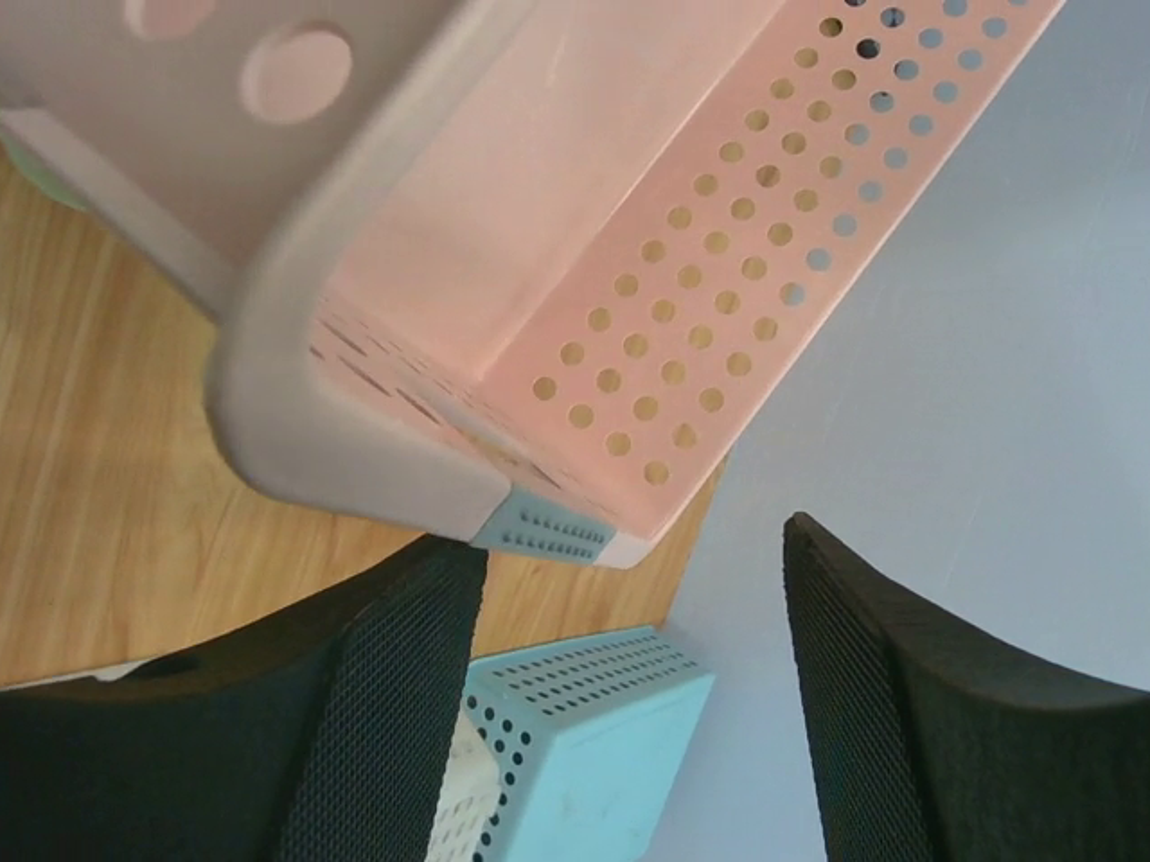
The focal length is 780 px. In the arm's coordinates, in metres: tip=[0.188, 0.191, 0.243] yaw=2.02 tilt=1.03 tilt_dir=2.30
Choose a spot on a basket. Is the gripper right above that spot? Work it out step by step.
Basket: pixel (520, 216)
Going straight down, the gripper lands at: (54, 268)
Gap right in the image ≈ 0.072 m
Gap up in the image ≈ 0.022 m
Image right, in the arm's axes = (cos(yaw), sin(yaw)) = (cos(2.02), sin(2.02)) = (-0.434, 0.901)
Image up, in the arm's axes = (-sin(yaw), cos(yaw)) = (-0.901, -0.434)
Move = gap right × image right + gap up × image up = 0.072 × (-0.434, 0.901) + 0.022 × (-0.901, -0.434) = (-0.051, 0.055) m
Target = tip + move = (0.188, 0.191) + (-0.051, 0.055) = (0.137, 0.246) m
Length of the move = √((-0.051)² + 0.055²) = 0.075 m
Lined up (within 0.02 m)? 0.075 ≥ 0.02, so no
